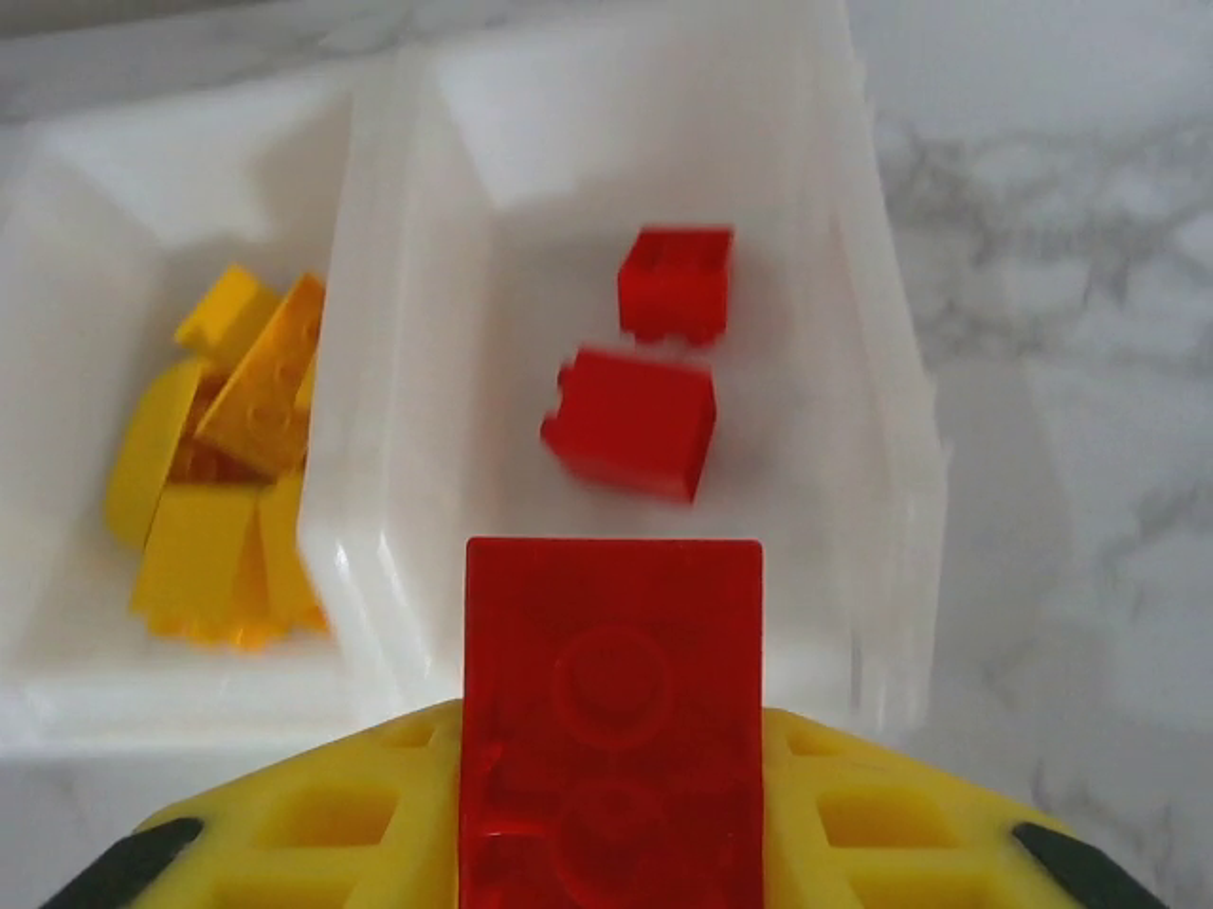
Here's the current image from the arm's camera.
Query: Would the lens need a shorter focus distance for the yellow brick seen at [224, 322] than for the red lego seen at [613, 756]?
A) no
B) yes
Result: A) no
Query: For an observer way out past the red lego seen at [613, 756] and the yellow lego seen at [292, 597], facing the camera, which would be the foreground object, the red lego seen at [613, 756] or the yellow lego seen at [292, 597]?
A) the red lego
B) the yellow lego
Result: B) the yellow lego
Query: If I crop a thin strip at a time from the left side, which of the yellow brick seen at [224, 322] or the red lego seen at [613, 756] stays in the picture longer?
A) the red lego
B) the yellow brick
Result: A) the red lego
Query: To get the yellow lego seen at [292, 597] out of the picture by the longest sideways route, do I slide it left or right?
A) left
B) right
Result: B) right
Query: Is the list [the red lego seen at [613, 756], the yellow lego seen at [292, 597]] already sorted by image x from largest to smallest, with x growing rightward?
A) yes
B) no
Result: A) yes
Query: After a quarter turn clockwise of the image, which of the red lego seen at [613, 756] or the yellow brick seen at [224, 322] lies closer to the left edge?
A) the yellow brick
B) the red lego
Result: B) the red lego
